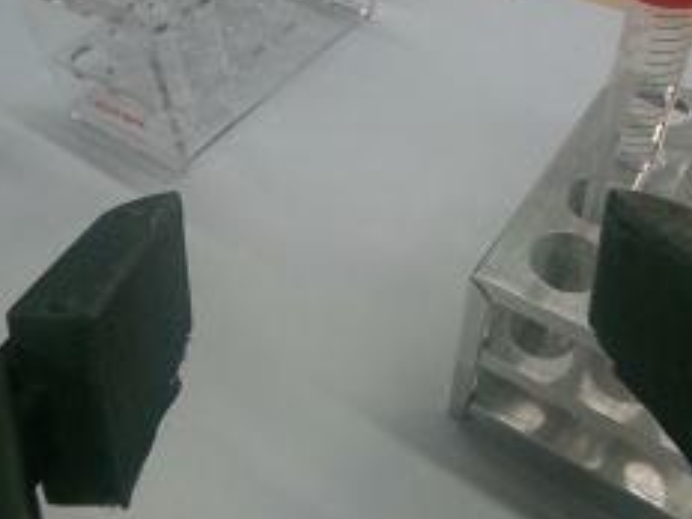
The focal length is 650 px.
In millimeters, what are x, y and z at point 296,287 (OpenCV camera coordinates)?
(-19, 11, 247)

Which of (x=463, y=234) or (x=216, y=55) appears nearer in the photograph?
(x=463, y=234)

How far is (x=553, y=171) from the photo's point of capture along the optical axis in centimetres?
17.7

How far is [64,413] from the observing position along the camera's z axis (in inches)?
2.84

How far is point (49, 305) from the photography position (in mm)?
71

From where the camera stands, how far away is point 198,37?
0.892ft

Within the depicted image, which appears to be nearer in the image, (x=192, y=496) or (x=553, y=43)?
(x=192, y=496)

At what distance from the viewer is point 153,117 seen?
10.60 inches

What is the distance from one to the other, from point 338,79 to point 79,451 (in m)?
0.28

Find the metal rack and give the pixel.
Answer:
(547,332)

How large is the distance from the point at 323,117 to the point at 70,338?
0.25m

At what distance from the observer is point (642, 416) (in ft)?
0.54

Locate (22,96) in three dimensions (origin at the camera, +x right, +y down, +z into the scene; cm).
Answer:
(-16.5, -8.3, 32.7)

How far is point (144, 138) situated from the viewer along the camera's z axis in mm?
286

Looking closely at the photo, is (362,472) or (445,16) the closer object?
(362,472)

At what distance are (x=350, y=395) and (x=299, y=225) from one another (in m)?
0.08

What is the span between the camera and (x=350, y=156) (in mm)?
292

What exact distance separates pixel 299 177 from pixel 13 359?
0.22 m
